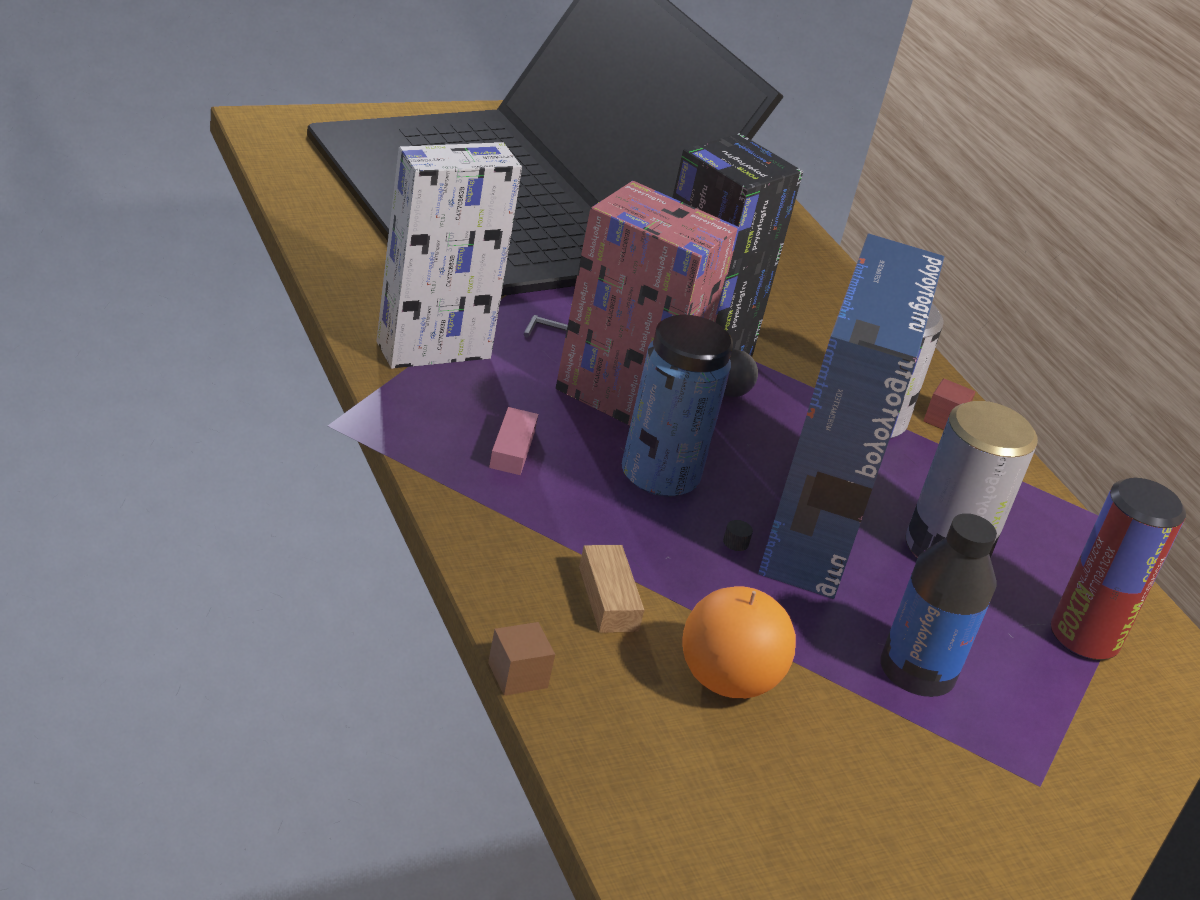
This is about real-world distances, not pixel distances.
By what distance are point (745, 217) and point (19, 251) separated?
193.7 cm

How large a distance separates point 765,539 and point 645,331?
186 mm

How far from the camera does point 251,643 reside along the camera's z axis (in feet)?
7.373

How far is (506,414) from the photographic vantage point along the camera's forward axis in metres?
1.307

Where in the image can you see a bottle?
(942, 609)

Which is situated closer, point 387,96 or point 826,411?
point 826,411

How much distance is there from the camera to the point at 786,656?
1.093m

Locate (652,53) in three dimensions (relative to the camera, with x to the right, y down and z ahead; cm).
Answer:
(5.0, -38.1, 161.0)

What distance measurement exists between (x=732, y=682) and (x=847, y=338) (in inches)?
9.37

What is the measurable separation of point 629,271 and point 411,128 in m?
0.482

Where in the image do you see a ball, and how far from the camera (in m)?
[741,374], 1.386 m

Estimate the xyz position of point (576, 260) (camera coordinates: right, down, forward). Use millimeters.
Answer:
(-21, -172, 1525)

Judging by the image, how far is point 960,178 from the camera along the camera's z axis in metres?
1.896

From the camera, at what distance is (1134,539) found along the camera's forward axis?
1.149 metres

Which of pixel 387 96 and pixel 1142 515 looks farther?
pixel 387 96

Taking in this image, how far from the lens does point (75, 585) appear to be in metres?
2.276

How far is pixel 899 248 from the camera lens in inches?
48.08

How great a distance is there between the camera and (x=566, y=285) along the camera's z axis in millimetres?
1504

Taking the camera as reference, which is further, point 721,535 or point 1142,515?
point 721,535
